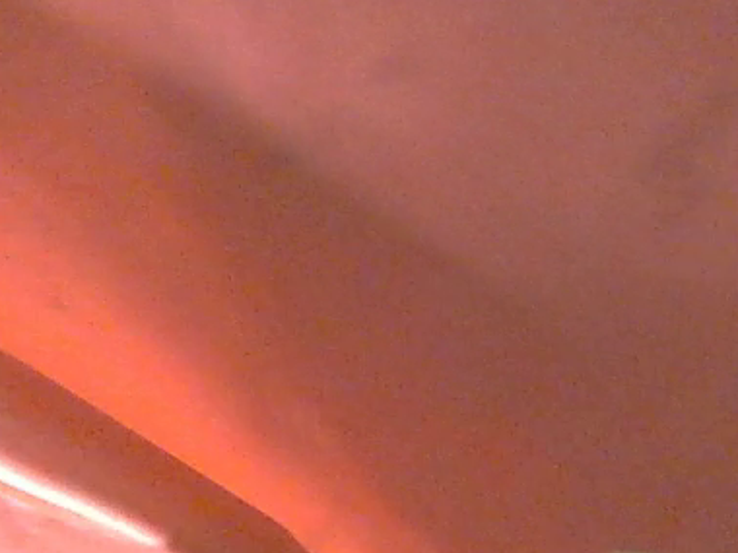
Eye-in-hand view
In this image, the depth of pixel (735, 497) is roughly 0.165 m.
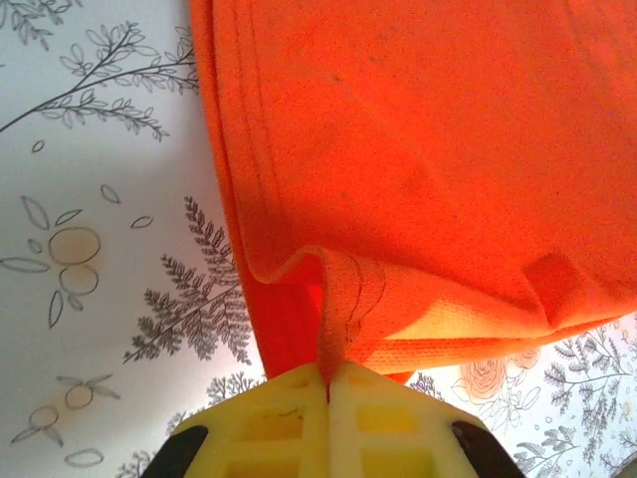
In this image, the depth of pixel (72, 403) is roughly 0.109 m.
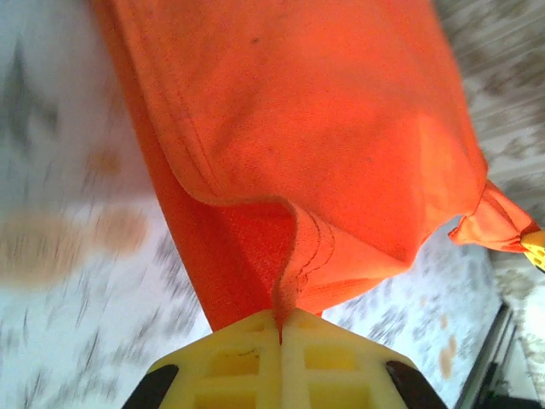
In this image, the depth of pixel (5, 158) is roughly 0.158 m.
